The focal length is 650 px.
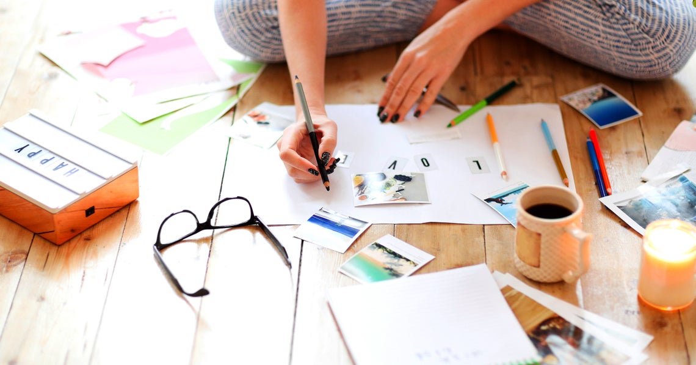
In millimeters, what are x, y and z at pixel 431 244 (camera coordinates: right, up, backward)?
(156, -115, -1216)

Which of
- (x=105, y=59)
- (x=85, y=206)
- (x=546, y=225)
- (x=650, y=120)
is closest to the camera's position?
(x=546, y=225)

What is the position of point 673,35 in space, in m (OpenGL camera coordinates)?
(0.77, 0.35, -1.54)

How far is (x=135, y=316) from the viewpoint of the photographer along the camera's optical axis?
3.62ft

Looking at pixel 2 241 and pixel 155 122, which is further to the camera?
pixel 155 122

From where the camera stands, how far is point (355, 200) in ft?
4.32

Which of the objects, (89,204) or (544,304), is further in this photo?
(89,204)

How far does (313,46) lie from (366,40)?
345mm

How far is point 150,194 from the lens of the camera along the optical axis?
54.7 inches

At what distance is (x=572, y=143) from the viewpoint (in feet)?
4.81

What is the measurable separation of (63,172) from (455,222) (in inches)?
30.1

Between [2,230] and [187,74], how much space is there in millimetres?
656

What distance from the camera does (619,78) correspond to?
66.6 inches

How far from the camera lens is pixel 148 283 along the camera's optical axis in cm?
117

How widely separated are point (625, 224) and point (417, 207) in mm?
394

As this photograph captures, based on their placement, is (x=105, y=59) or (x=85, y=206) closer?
(x=85, y=206)

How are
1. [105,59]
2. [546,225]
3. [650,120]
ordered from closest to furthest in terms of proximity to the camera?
[546,225], [650,120], [105,59]

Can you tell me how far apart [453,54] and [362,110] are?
0.25 meters

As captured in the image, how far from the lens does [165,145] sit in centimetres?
153

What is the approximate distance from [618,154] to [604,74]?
37 centimetres

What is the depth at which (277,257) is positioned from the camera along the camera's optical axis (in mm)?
1201

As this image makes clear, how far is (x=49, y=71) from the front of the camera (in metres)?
1.83

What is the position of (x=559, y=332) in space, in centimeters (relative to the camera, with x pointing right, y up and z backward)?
(33, -23, -101)
